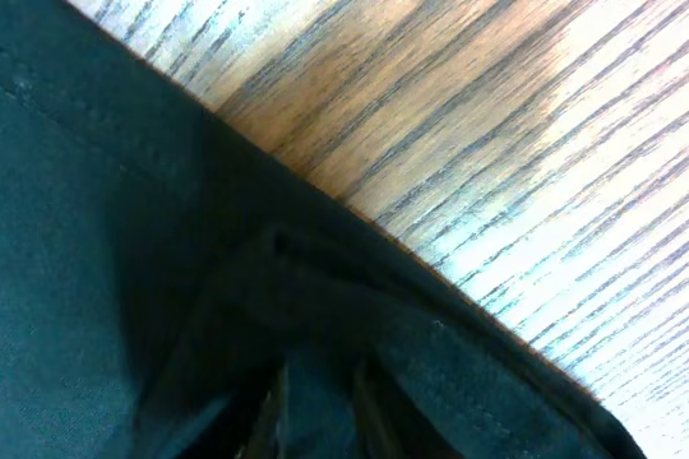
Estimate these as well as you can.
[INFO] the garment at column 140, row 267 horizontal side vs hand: left
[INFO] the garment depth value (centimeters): 8.4
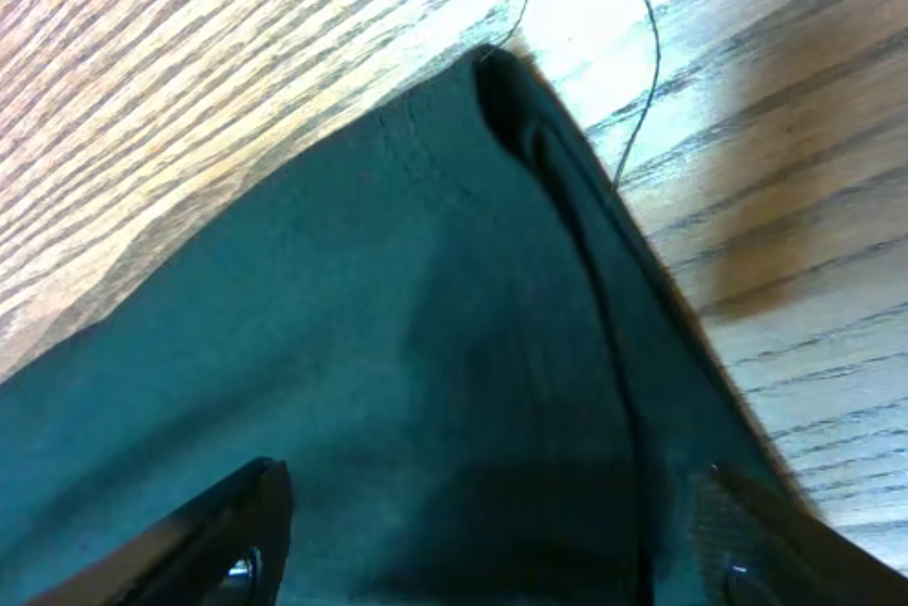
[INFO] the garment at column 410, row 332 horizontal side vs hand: left
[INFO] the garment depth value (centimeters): 13.1
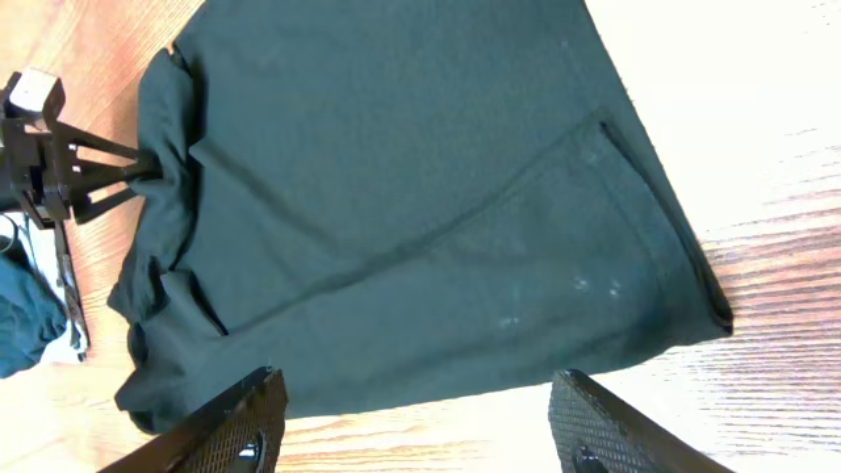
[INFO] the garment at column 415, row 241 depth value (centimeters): 27.7
